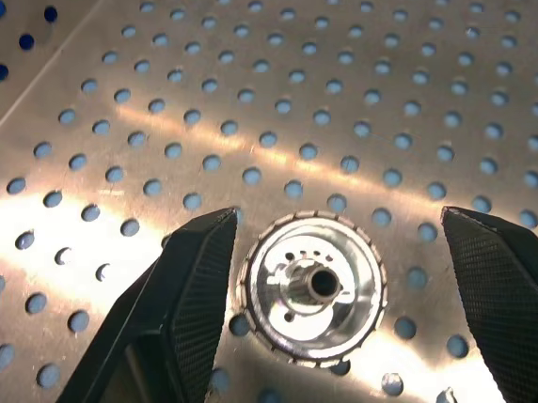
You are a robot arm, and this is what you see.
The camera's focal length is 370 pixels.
Measure the width of the shiny round metal roller near (315, 286) from the image. I need it in inches.
1.7 in.
Range to the perforated steel tray near (376, 93), in inches?
6.0 in.
Quick one: depth of the shiny round metal roller near (315, 286), in inches?
4.4 in.
